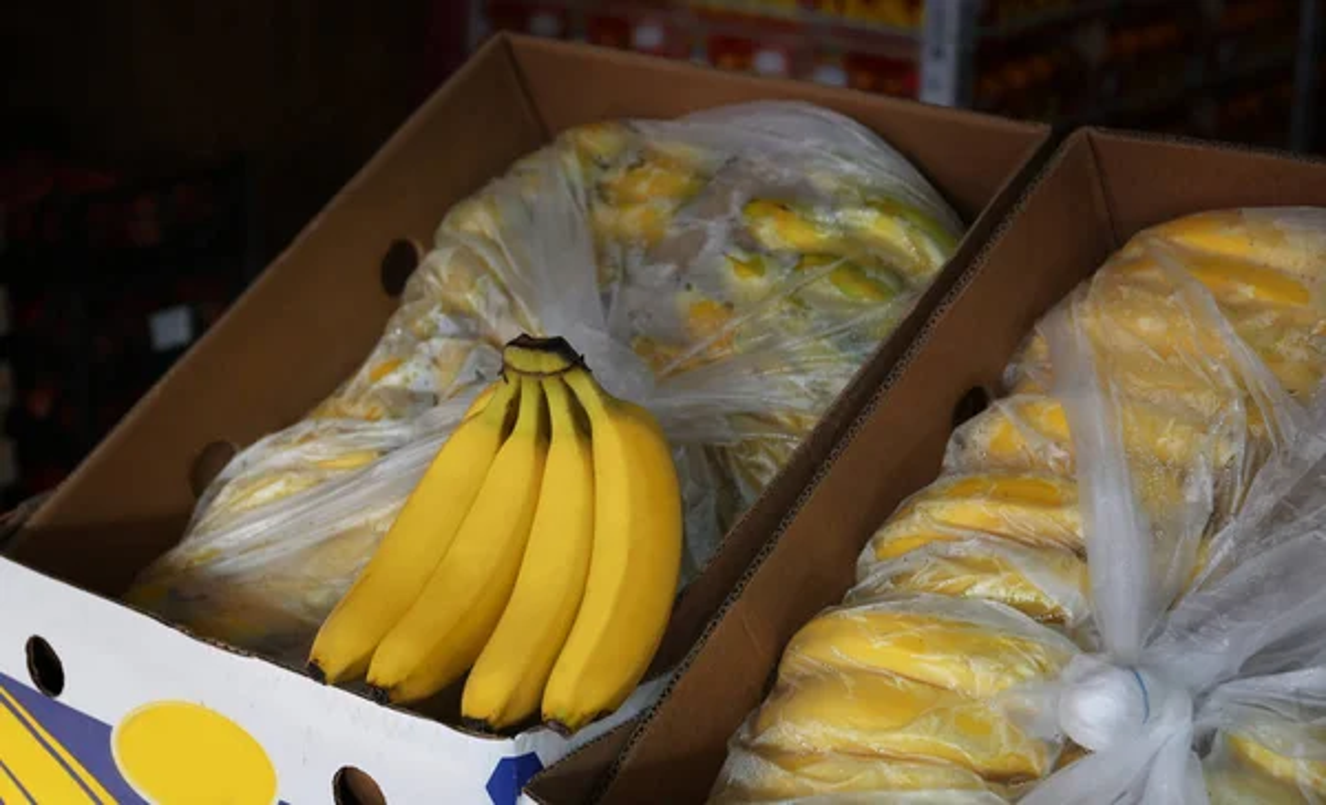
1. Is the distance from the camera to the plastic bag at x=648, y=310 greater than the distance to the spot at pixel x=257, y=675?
yes
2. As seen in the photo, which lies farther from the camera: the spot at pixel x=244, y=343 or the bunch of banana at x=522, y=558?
spot at pixel x=244, y=343
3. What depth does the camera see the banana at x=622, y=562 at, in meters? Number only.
1.23
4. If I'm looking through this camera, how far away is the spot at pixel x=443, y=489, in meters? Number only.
1.31
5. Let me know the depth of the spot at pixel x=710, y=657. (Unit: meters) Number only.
1.24
